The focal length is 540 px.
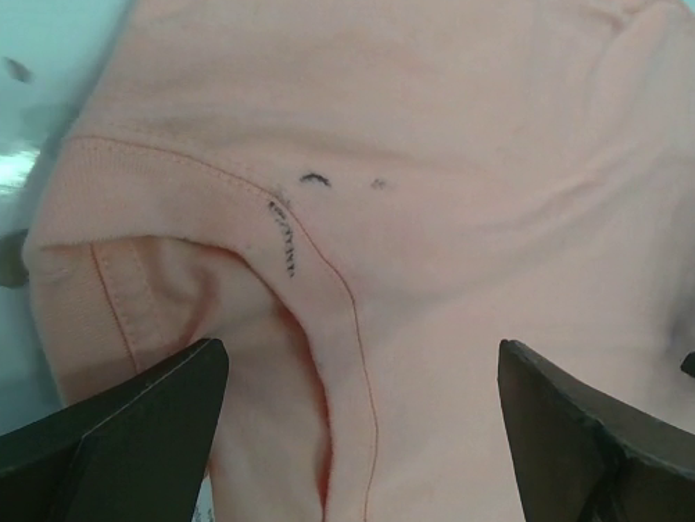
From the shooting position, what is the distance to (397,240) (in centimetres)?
19.1

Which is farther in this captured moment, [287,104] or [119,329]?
[287,104]

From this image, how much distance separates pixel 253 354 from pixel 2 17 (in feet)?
0.324

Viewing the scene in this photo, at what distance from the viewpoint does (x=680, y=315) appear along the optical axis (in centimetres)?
37.8

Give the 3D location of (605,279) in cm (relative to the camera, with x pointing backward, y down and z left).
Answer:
(-29.8, 1.1, -14.7)

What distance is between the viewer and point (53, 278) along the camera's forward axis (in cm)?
12.3

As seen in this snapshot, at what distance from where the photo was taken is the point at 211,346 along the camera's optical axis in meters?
0.141

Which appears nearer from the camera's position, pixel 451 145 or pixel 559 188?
pixel 451 145

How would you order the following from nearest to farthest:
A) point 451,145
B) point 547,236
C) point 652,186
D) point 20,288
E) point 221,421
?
point 20,288 < point 221,421 < point 451,145 < point 547,236 < point 652,186

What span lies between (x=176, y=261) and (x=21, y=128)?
44 mm

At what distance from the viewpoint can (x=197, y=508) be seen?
5.79 inches

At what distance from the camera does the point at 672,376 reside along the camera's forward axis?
37.6 cm

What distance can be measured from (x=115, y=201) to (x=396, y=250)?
0.095m

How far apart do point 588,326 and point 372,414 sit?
16.1 centimetres

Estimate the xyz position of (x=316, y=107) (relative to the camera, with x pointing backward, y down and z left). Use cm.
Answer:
(-16.6, -4.7, 0.9)

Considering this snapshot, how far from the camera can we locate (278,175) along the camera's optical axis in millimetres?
158

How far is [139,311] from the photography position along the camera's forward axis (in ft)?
0.445

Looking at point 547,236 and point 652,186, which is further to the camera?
point 652,186

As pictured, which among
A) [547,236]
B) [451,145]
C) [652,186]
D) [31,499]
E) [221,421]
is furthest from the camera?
[652,186]

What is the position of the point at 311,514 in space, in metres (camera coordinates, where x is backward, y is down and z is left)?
(-0.173, 0.081, 0.011)

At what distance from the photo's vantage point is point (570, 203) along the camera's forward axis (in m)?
0.266

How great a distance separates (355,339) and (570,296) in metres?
0.147

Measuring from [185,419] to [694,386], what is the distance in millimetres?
427
